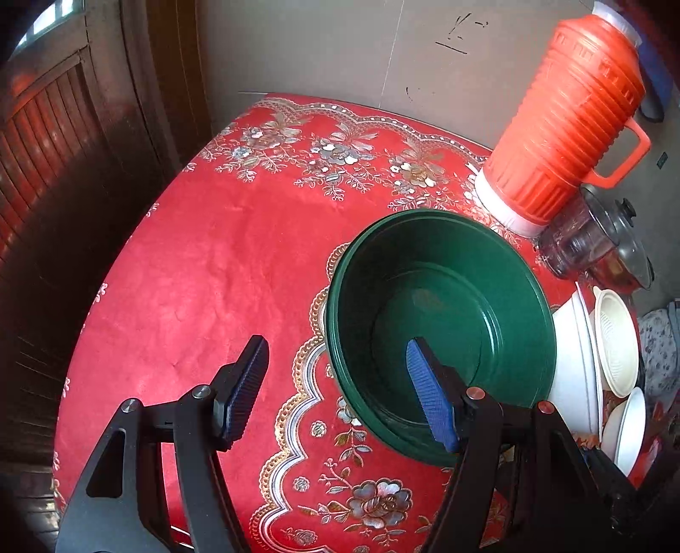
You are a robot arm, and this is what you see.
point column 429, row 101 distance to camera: 355mm
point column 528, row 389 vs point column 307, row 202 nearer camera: point column 528, row 389
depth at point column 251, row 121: 329mm
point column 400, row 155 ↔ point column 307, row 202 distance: 158mm
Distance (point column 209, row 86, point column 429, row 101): 439mm
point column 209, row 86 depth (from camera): 391mm
